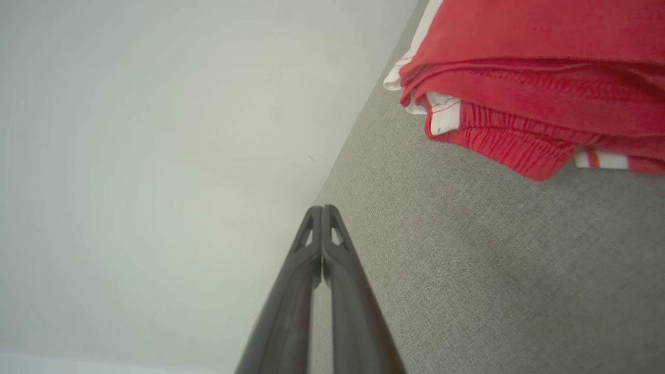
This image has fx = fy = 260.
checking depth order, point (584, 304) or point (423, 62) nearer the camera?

point (584, 304)

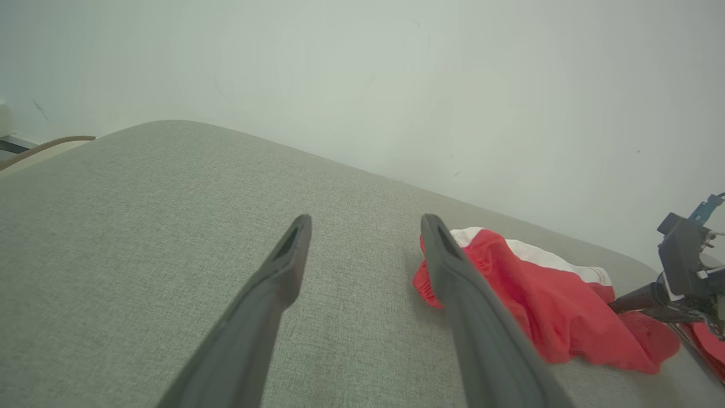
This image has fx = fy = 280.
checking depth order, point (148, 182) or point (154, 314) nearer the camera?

point (154, 314)

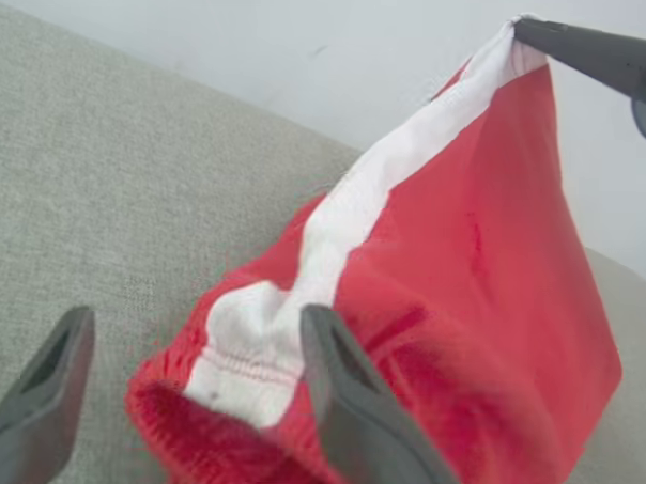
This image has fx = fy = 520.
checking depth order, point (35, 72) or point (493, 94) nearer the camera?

point (35, 72)

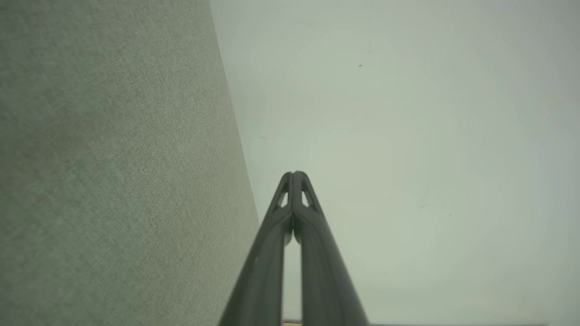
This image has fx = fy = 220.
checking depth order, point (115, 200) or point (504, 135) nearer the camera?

point (115, 200)

